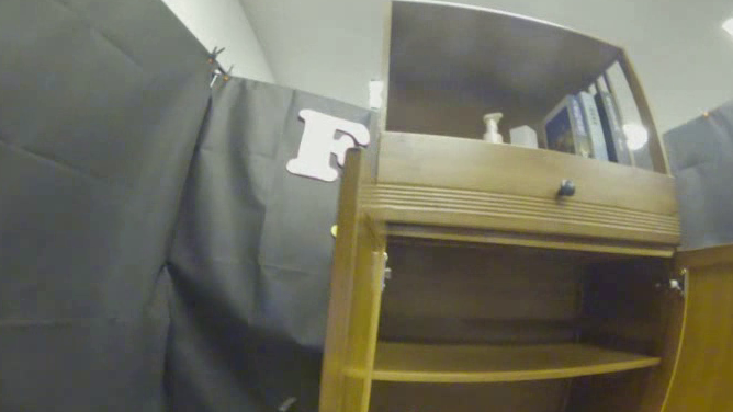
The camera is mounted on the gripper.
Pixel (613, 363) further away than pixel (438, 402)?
No.
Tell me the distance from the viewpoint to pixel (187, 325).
Roughly 33.1 inches.
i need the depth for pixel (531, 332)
Roughly 27.5 inches.
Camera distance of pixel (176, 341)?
Roughly 32.4 inches.
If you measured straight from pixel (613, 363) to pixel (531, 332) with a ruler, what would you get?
Roughly 12.0 inches.
